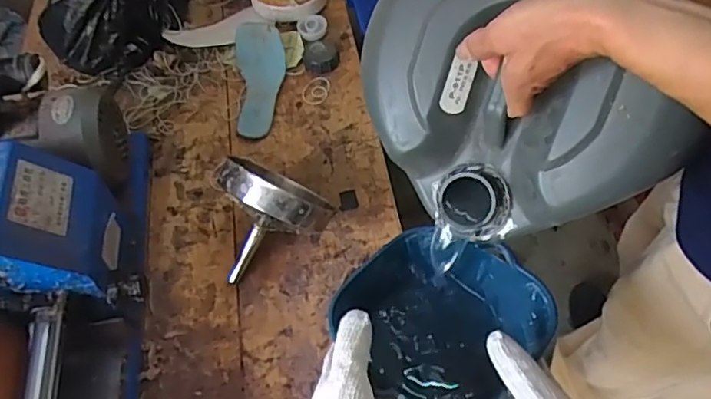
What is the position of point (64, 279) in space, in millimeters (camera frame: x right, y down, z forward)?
(-297, 82, 576)

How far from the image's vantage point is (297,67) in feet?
3.21

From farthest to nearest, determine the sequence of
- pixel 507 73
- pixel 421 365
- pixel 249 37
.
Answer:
pixel 249 37, pixel 421 365, pixel 507 73

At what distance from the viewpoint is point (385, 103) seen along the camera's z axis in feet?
1.79

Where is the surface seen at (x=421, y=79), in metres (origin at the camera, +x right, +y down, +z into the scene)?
(0.061, -0.111, 0.523)

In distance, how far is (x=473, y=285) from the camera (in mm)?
616

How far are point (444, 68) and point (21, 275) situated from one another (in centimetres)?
45.8

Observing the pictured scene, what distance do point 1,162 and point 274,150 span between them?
375mm

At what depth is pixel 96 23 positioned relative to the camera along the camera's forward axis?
0.93 meters

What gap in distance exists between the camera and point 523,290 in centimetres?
56.7

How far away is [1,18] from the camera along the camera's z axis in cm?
143.9

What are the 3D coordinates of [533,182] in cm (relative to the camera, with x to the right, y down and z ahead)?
(15.8, -1.5, 50.3)

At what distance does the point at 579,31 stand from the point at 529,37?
0.03 meters

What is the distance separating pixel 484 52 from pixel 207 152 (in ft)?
1.82

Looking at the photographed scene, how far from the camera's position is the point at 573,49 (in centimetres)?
39.7

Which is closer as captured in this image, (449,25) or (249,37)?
(449,25)

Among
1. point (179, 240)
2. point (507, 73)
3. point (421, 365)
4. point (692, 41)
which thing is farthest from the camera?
point (179, 240)

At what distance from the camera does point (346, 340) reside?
50.0cm

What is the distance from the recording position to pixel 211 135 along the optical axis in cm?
90.3

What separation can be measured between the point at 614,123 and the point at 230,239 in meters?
0.52

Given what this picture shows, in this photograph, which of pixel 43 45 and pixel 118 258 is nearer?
pixel 118 258

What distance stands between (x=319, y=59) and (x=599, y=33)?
646 millimetres

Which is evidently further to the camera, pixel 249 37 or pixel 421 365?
pixel 249 37
